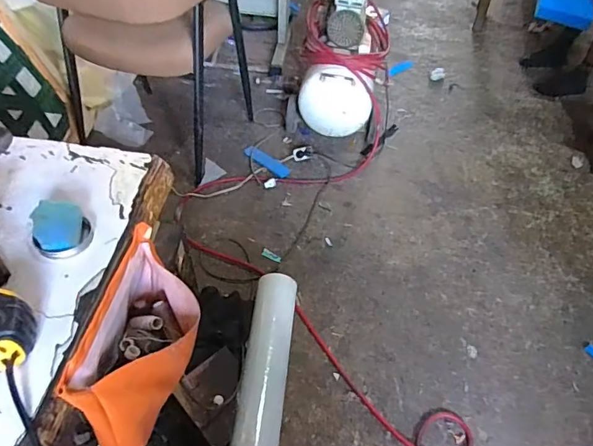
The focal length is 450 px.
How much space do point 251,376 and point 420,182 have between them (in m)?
1.016

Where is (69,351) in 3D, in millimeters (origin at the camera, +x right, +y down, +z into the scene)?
(-198, 113, 395)

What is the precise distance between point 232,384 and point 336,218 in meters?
0.723

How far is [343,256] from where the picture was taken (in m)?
1.461

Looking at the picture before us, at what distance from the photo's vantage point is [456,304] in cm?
133.8

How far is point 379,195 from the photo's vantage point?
1.655 m

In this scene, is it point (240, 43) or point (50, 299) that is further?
point (240, 43)

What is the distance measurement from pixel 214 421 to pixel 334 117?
1145 millimetres

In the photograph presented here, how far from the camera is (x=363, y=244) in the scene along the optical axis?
1.500 meters

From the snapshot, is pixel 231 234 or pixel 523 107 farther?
pixel 523 107

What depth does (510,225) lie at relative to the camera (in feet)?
5.141

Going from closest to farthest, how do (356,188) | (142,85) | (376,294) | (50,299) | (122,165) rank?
(50,299)
(122,165)
(376,294)
(356,188)
(142,85)

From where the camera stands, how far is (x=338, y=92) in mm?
1625

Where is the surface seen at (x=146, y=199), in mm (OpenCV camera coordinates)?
(-176, -27, 539)

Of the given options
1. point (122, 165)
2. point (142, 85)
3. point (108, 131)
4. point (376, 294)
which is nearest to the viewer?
point (122, 165)

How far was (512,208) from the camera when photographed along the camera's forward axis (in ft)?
5.343

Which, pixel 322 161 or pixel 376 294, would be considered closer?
pixel 376 294

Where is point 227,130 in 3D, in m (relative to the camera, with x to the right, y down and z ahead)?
(-0.286, -0.389, 1.934)

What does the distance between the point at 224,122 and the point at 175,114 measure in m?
0.277

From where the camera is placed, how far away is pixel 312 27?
176.0 centimetres

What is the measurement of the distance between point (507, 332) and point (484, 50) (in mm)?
1794

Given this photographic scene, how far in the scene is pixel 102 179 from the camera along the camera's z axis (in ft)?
1.798

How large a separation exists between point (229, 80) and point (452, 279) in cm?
142.0
